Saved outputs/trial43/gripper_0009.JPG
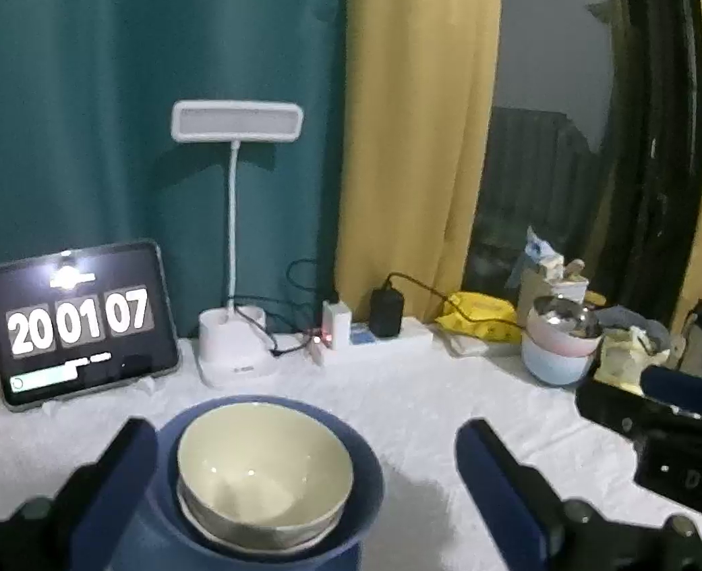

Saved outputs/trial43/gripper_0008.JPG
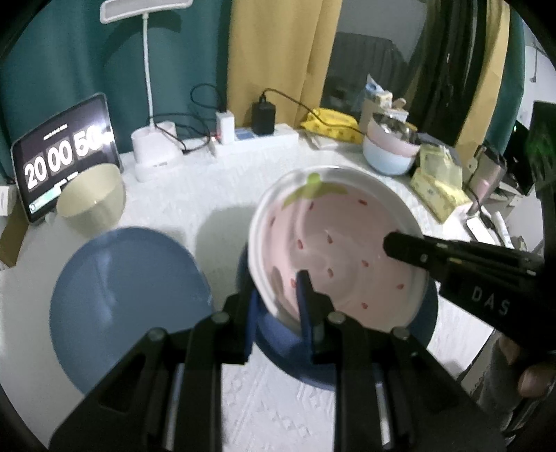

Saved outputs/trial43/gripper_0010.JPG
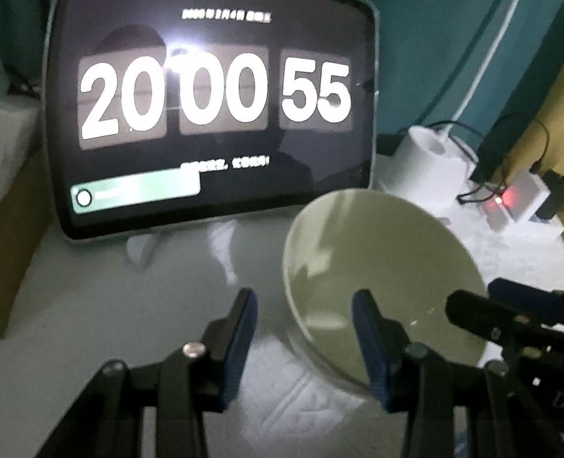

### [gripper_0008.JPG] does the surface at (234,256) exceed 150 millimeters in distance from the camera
yep

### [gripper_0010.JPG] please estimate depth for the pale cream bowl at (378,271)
184 millimeters

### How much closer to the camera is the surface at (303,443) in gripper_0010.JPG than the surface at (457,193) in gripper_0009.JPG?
489 millimeters

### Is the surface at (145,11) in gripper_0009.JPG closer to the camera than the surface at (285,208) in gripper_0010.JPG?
nope

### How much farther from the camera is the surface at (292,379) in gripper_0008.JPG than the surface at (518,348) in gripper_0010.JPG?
89 millimeters

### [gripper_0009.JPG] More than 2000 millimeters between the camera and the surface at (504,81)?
nope

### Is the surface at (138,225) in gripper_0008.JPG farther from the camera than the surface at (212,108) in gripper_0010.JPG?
yep

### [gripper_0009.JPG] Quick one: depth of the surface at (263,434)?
294 millimeters

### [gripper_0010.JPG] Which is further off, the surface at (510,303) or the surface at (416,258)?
the surface at (416,258)

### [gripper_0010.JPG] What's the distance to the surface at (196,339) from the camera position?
151 millimeters

